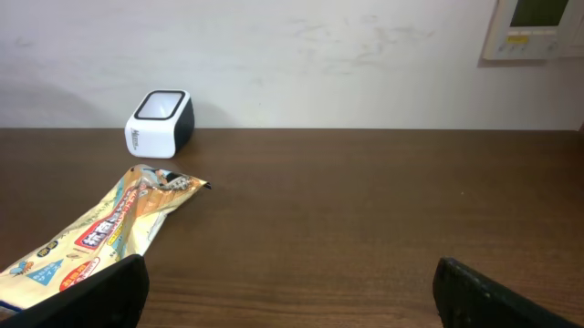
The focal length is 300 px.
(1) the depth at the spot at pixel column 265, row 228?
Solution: 0.362 metres.
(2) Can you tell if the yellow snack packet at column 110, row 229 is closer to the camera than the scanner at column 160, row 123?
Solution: Yep.
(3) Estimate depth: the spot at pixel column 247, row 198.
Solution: 0.415 metres.
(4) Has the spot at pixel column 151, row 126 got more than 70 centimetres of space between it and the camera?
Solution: Nope.
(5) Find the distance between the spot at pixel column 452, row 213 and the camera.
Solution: 0.380 metres.
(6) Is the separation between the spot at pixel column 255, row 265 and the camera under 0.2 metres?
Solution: Nope.
